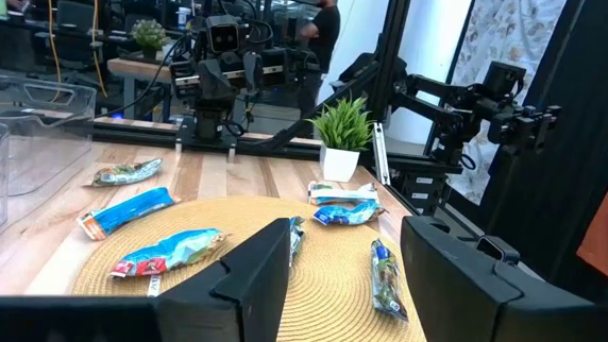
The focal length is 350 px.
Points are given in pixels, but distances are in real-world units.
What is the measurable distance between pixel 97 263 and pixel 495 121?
794 millimetres

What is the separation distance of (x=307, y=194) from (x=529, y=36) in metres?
2.36

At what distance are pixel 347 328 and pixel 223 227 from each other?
0.698ft

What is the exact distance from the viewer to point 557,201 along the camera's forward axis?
1911 mm

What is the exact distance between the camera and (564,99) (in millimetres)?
1911

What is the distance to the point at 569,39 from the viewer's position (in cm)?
191.6

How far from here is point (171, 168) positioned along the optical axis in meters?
0.62

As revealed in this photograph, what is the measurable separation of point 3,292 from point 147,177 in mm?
283

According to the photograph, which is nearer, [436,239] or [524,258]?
[436,239]

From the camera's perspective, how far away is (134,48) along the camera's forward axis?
2714mm

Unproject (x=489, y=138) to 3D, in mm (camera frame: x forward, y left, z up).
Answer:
(787, -435, 76)

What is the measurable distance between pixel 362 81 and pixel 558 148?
5.881 ft

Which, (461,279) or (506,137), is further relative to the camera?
(506,137)

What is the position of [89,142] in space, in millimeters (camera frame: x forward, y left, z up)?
(640, 391, 51)

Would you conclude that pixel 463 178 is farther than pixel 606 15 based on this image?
Yes

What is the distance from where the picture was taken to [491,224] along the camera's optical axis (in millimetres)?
2409

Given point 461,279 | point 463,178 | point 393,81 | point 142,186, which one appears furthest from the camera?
point 463,178

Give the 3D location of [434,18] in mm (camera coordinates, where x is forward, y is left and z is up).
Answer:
(3491, -1342, 1570)

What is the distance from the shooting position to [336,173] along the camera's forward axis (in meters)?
0.69

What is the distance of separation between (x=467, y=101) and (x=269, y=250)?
86.2 centimetres

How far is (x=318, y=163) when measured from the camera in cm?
78.7

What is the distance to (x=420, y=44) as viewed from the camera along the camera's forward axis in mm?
3708

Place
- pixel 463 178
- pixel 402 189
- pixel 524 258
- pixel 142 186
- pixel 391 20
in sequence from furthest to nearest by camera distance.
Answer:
pixel 463 178
pixel 524 258
pixel 402 189
pixel 391 20
pixel 142 186
